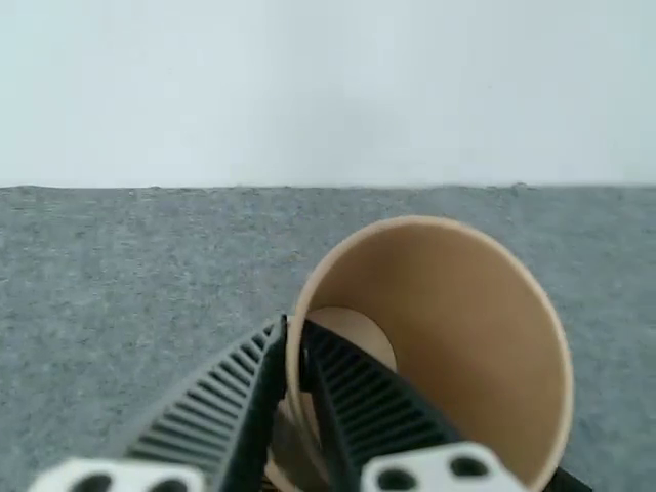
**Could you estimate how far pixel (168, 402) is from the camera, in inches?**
3.7

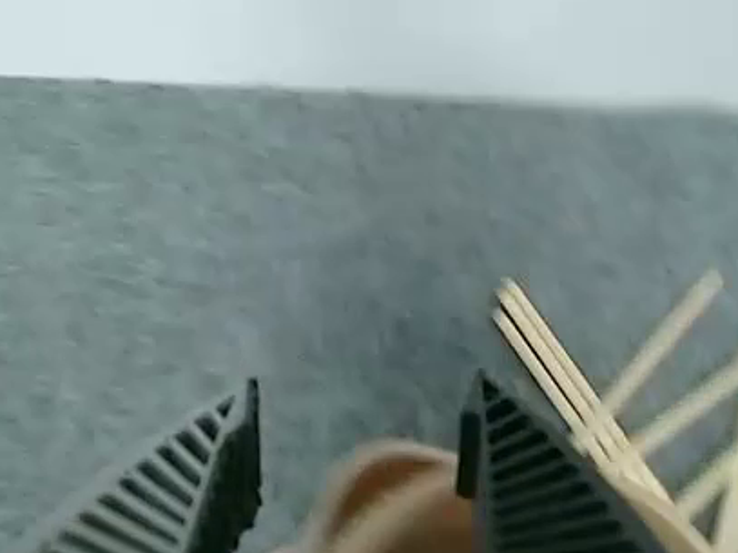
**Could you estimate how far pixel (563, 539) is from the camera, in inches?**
3.7

